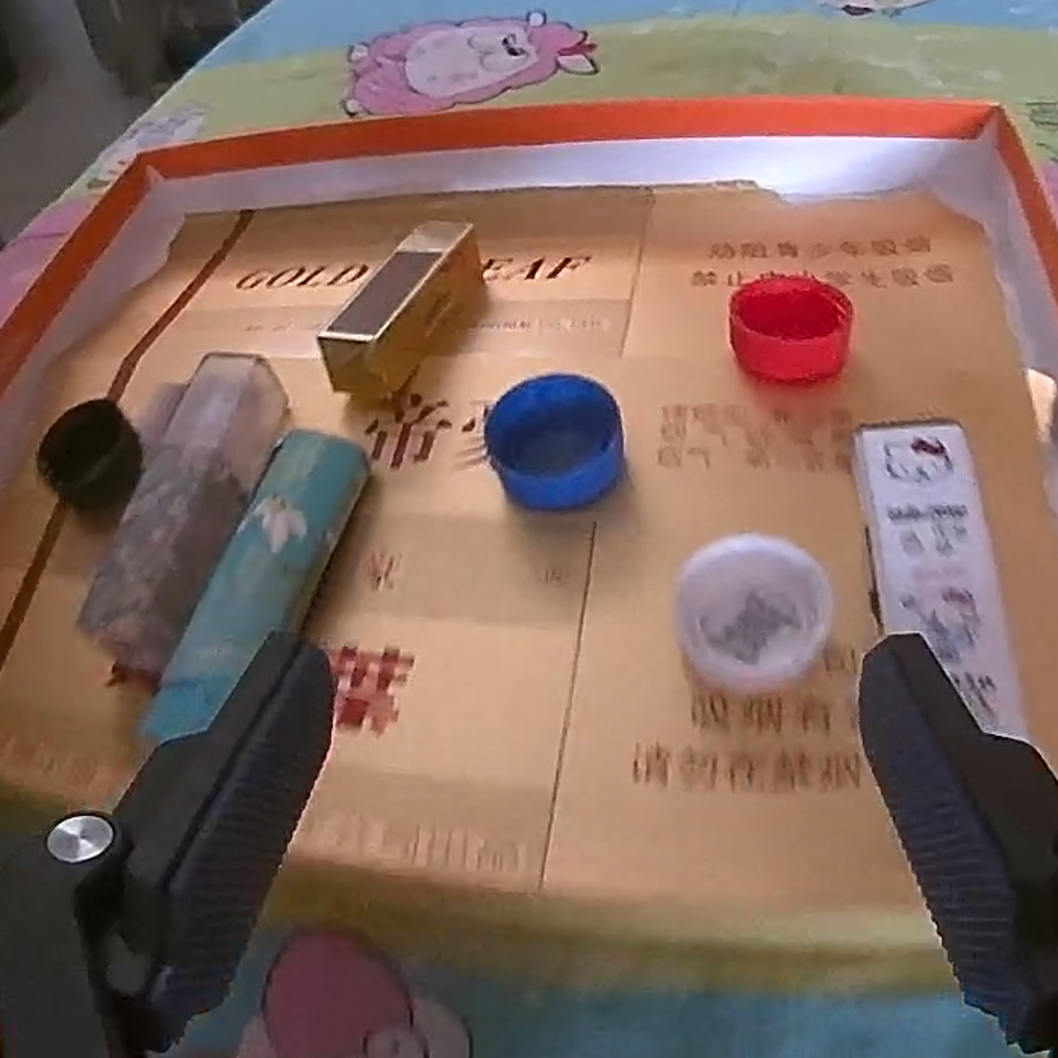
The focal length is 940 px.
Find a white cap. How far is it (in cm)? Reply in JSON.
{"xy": [749, 600], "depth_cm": 17.6}
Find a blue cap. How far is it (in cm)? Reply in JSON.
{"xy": [556, 438], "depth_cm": 21.0}
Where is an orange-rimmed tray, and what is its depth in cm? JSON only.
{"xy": [1014, 167], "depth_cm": 24.4}
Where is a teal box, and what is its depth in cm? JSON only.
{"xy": [264, 580], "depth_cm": 18.9}
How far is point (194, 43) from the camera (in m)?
1.860
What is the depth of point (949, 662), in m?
0.158
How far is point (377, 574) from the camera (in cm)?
20.1
